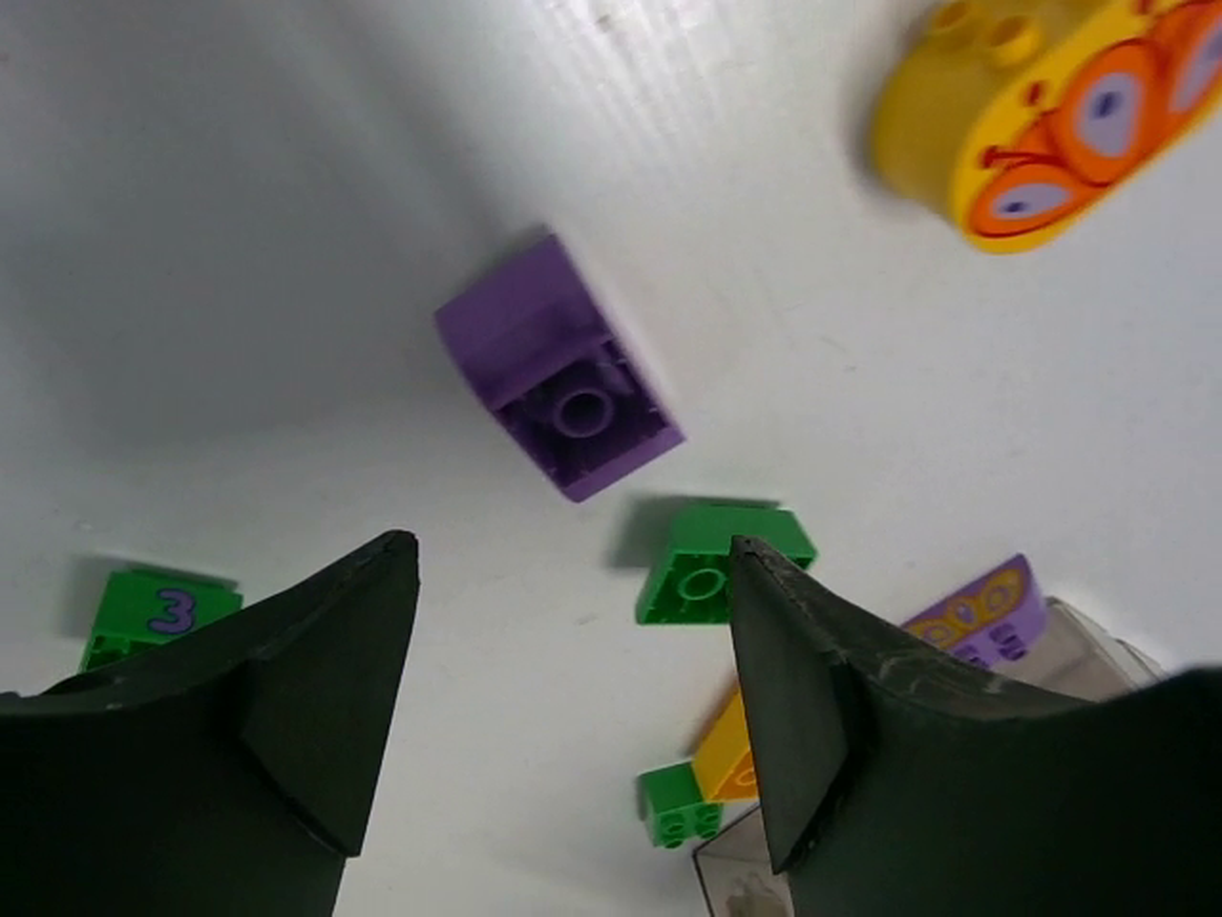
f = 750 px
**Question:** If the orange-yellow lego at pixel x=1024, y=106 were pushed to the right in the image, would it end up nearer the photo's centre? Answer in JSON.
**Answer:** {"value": "no"}

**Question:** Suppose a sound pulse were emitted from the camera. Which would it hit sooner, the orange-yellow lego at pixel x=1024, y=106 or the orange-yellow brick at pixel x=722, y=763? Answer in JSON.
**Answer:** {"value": "the orange-yellow lego"}

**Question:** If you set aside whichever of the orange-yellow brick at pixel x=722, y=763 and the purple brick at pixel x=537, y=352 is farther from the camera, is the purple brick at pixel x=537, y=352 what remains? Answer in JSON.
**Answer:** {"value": "yes"}

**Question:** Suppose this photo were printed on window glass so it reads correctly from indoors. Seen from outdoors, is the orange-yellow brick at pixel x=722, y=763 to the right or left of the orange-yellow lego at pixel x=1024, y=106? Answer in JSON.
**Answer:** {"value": "right"}

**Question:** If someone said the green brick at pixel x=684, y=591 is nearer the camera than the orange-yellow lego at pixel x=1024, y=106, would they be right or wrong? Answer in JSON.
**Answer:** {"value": "wrong"}

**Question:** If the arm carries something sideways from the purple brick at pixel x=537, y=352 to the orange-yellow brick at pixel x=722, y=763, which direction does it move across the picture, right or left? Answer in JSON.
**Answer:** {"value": "right"}

